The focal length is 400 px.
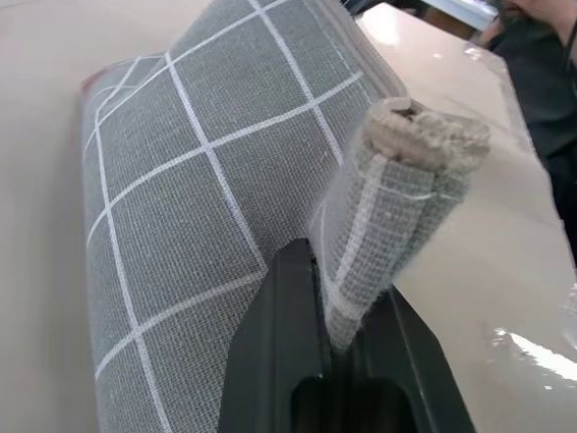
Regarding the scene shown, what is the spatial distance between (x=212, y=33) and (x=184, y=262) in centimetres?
7.5

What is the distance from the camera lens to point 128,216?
0.351ft

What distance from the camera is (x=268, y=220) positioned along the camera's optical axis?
3.85 inches

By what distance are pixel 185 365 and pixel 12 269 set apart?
72 millimetres

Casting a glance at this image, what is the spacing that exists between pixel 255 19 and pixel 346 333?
98 mm

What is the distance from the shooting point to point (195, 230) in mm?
98

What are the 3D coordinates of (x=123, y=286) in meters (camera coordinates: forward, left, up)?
(0.098, 0.041, -0.017)

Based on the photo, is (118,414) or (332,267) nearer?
(332,267)

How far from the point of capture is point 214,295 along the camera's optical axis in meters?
0.091

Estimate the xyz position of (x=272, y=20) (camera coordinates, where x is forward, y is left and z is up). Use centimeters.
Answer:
(11.7, 0.5, 5.7)

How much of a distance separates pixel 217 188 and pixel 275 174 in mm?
15

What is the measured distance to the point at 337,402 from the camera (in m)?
0.061

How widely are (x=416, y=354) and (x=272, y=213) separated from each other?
5.1cm

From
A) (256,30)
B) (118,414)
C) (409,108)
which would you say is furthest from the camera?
(256,30)

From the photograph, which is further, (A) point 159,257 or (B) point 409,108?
(A) point 159,257

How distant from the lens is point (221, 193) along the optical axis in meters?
0.101

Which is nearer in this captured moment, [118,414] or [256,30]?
[118,414]

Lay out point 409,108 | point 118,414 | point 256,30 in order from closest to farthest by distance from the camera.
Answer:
point 409,108
point 118,414
point 256,30

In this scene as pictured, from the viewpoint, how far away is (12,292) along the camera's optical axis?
113mm

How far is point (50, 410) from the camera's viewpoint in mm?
93

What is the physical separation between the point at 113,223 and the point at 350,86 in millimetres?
74

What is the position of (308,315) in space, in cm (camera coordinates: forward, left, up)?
(6.1, -0.3, -1.5)

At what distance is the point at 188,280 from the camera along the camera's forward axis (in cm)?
9.2
